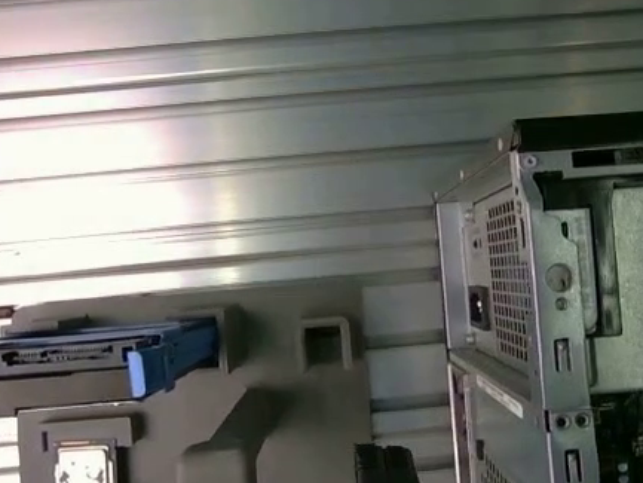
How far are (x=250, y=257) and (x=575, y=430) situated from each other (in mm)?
229

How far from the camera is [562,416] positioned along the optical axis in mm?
197

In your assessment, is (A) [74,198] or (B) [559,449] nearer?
(B) [559,449]

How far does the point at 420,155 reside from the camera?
1.236 feet

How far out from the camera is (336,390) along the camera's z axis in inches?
14.36

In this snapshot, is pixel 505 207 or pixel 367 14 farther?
pixel 367 14

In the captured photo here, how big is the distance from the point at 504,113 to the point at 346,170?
0.109 metres

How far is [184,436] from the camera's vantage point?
0.363m

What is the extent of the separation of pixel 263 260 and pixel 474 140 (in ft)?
0.512

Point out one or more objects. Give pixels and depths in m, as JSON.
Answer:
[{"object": "small chip", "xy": [83, 476], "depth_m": 0.350}, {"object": "disk", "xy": [51, 364], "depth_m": 0.220}]

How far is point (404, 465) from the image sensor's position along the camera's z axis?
5.66 inches

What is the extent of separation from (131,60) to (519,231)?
0.932 ft

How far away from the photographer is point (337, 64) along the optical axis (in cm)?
38.1

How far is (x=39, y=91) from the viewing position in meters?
0.385

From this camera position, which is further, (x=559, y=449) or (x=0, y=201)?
(x=0, y=201)

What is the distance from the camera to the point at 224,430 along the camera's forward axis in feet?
0.861

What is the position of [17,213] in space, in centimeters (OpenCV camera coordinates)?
(-19.4, -1.8, 38.1)

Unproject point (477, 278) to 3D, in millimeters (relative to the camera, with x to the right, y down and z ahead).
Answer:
(89, 21, 330)
